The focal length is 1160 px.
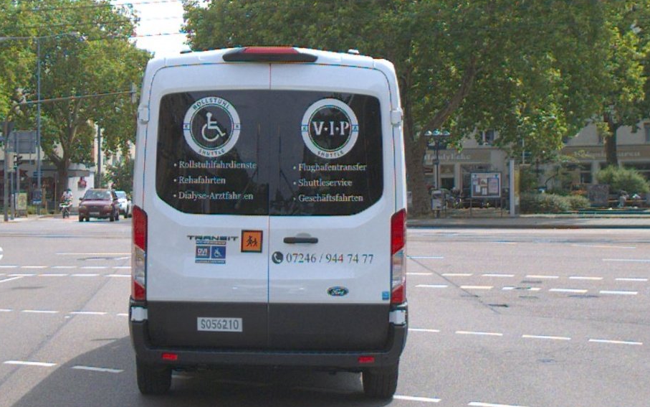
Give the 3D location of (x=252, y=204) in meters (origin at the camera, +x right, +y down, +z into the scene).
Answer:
(-0.47, 0.01, 7.51)

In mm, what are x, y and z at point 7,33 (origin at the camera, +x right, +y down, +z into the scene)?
(-20221, -10309, 72390)

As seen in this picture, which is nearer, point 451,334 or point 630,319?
point 451,334

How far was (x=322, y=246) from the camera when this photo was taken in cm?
769

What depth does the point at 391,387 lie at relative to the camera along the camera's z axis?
855 cm

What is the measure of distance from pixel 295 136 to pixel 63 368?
3.52 m

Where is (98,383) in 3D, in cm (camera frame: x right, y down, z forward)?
(-184, 139, 930)

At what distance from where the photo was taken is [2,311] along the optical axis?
1456cm

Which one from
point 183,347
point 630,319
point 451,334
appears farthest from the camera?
point 630,319

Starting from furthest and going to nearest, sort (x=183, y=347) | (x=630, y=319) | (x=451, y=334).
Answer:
1. (x=630, y=319)
2. (x=451, y=334)
3. (x=183, y=347)

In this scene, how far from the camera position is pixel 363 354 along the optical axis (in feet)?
25.2

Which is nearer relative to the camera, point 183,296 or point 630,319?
point 183,296

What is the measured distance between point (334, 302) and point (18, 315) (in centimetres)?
757

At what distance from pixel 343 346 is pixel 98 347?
437 centimetres

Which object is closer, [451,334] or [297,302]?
[297,302]

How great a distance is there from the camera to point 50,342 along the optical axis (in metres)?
11.5

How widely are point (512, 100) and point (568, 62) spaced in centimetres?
747

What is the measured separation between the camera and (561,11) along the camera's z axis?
160 feet

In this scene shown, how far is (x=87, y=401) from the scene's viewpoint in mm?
8488

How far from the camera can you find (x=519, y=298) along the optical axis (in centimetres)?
1569

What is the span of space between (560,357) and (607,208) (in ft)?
148

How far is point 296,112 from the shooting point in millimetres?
7757

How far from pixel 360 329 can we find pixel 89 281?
11731 mm
